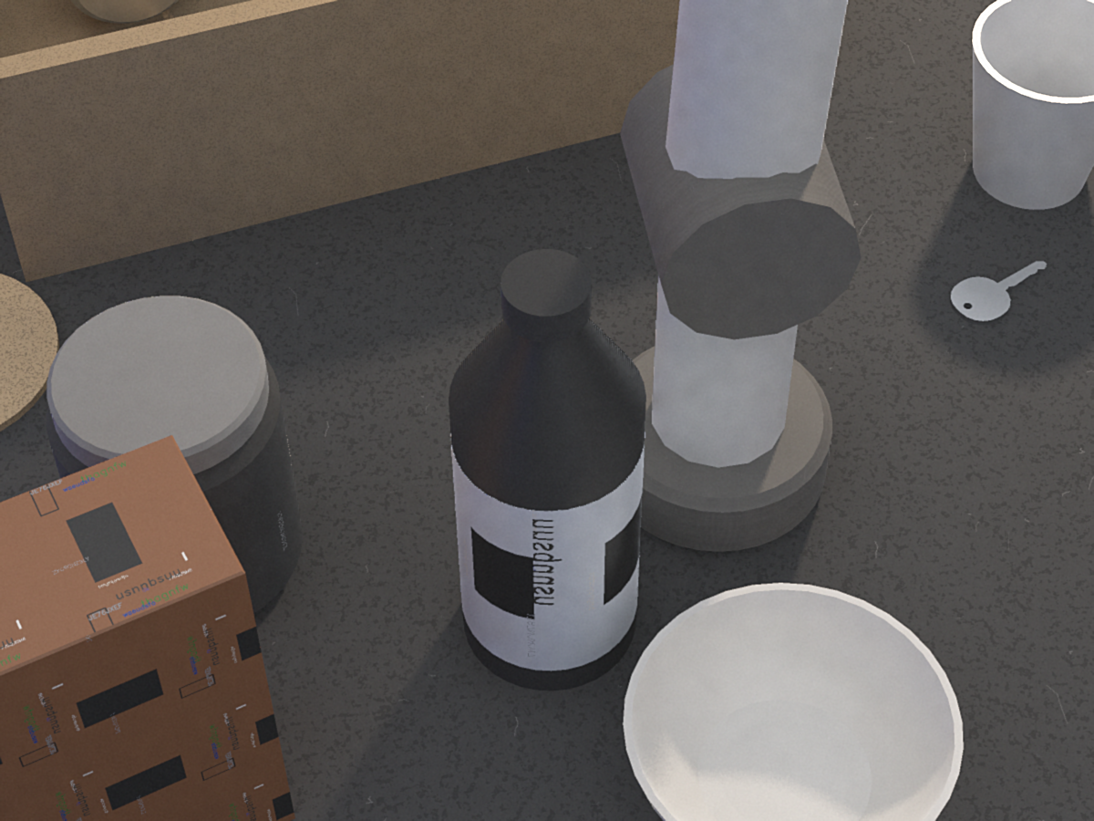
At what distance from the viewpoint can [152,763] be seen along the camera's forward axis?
0.73 metres

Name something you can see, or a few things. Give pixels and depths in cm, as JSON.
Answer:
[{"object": "bowl", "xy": [791, 712], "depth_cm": 82.9}, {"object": "bottle", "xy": [548, 483], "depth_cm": 73.6}]

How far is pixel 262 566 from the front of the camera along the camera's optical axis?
841 mm

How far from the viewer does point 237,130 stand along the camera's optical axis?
95.4cm

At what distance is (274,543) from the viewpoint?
841 millimetres

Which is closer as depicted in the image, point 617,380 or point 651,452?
point 617,380

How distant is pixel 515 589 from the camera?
2.591 feet

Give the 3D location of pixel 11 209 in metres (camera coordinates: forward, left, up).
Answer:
(0.943, 0.235, 0.088)

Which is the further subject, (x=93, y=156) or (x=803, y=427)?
(x=93, y=156)

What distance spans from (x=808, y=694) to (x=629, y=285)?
229 mm

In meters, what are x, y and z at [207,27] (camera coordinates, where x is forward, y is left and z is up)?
(0.907, 0.144, 0.162)

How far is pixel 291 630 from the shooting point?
859 millimetres

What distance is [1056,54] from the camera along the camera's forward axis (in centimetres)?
100.2

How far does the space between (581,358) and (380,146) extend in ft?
0.99

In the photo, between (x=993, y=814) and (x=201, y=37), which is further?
(x=201, y=37)

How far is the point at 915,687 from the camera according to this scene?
807mm

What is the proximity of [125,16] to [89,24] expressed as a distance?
22 millimetres

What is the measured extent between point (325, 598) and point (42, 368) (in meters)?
0.18
